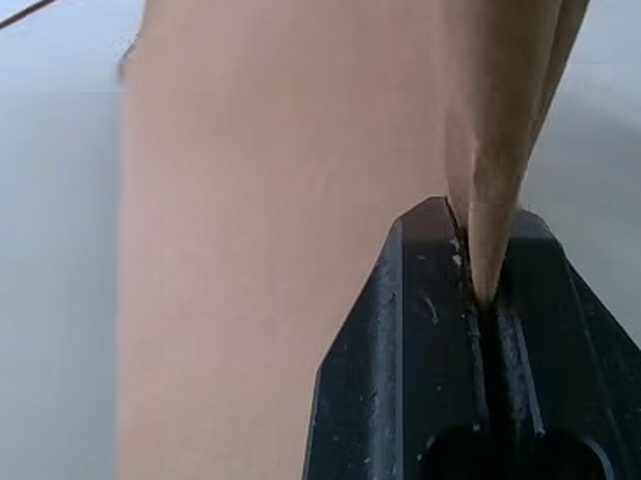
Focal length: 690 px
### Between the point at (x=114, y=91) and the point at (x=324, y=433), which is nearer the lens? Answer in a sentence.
Comparing the point at (x=324, y=433) and the point at (x=114, y=91), the smaller distance from the camera belongs to the point at (x=324, y=433).

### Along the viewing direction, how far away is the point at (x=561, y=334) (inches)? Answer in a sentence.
The distance between the lens and the point at (x=561, y=334) is 2.5 in.

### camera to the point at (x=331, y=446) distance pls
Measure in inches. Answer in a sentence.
Judging by eye, the point at (x=331, y=446) is 2.4 in from the camera.

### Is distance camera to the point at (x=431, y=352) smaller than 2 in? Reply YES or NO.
NO.

